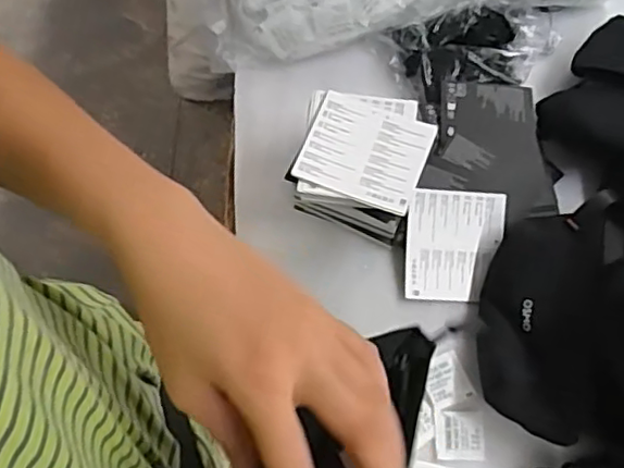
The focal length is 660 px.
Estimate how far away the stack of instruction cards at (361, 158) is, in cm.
59.3
